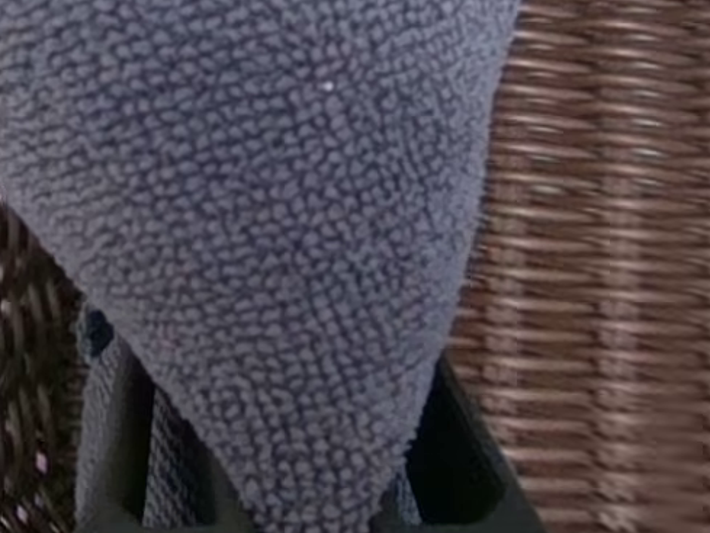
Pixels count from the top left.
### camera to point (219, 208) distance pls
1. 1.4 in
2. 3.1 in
2

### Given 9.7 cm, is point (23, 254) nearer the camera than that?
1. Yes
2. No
2

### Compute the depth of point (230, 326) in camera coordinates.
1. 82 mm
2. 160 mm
1

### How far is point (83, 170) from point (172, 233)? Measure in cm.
0.9 cm

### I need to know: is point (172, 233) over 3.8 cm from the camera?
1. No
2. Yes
2

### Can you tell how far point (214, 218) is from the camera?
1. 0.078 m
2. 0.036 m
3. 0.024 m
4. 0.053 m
1

